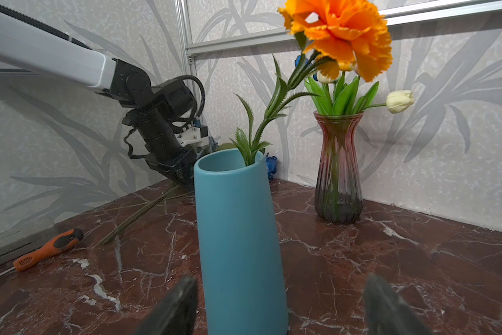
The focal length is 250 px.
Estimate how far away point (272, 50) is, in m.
0.713
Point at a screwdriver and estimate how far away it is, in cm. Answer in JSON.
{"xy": [68, 238], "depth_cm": 48.6}
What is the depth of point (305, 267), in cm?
40.8
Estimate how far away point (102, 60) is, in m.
0.399
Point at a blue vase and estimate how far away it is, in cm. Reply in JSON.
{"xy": [237, 229], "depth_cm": 23.4}
